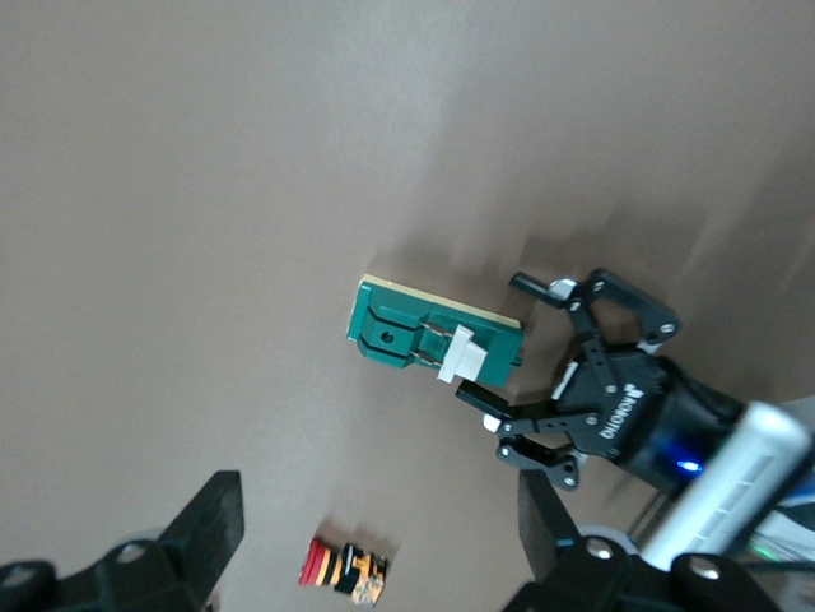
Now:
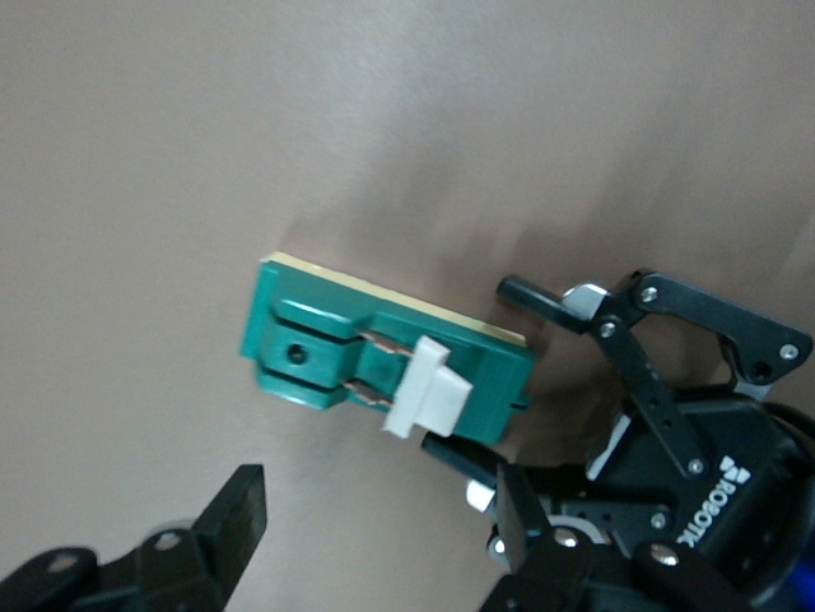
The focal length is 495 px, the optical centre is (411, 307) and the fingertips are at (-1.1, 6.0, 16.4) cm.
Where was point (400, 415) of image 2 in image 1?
[447, 370]
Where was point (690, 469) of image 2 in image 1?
[608, 391]
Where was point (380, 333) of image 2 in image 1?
[433, 323]
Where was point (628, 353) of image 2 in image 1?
[584, 322]
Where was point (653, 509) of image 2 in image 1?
[589, 415]
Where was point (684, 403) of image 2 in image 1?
[609, 353]
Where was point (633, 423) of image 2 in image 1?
[579, 366]
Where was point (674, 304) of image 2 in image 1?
[612, 293]
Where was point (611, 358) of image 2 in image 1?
[574, 324]
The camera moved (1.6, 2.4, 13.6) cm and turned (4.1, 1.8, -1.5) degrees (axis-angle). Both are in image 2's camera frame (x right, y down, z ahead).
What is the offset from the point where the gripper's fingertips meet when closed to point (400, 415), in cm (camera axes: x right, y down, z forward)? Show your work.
Match in image 1: (447, 370)
Lens distortion: small
With the camera's turn undone = (447, 370) rotated by (-4.1, -1.8, 1.5) degrees = (430, 407)
Shift in x = 430 - 400 = 30 px
Pixels from centre = 430 - 411 = 19 px
Depth = (focal length × move right - pixels from centre × move ahead) / shift = (495 × 1.6 - 19 × 13.6) / 30 = (792 - 258.4) / 30 = 533.6 / 30 = 17.8 cm
Right of the camera = (x - centre x) × depth / focal length = (400 - 411) × 17.8 / 495 = -0.4 cm
Down from the camera = (y - centre y) × depth / focal length = (415 - 307) × 17.8 / 495 = 3.9 cm
From the fingertips = (right, down, depth) - fingertips = (-0.4, 3.9, 17.8) - (-1.1, 6.0, 16.4) = (0.7, -2.1, 1.4) cm
Would closing now pinch that exact spot? no
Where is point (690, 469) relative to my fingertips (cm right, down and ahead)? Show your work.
Match in image 1: (608, 391)
Lens distortion: small
With the camera's turn undone = (608, 391) rotated by (-4.1, -1.8, 1.5) degrees = (590, 432)
Shift in x = 590 - 690 = -100 px
Pixels from centre = 590 - 411 = 179 px
Depth = (focal length × move right - pixels from centre × move ahead) / shift = (495 × 1.6 - 179 × 13.6) / (-100) = (792 - 2434.4) / (-100) = -1642.4 / (-100) = 16.4 cm
Right of the camera ≈ 9.4 cm
Down from the camera ≈ 5.4 cm
From the fingertips = (right, down, depth) - fingertips = (9.4, 5.4, 16.4) - (-1.1, 6.0, 16.4) = (10.5, -0.6, 0.0) cm
Would closing now pinch that exact spot? no
